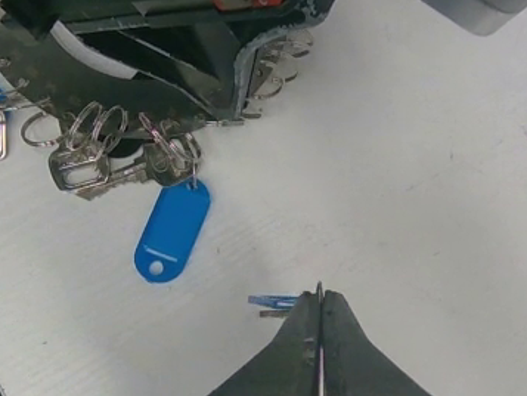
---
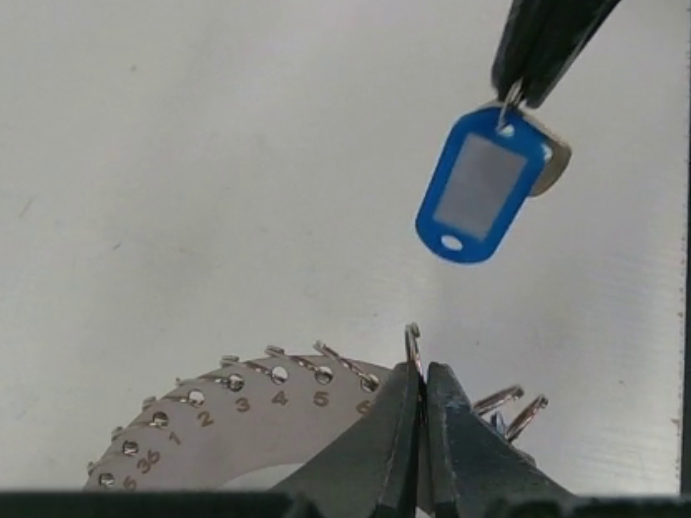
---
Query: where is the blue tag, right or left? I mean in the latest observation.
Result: right
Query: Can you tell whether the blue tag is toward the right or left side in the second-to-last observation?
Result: left
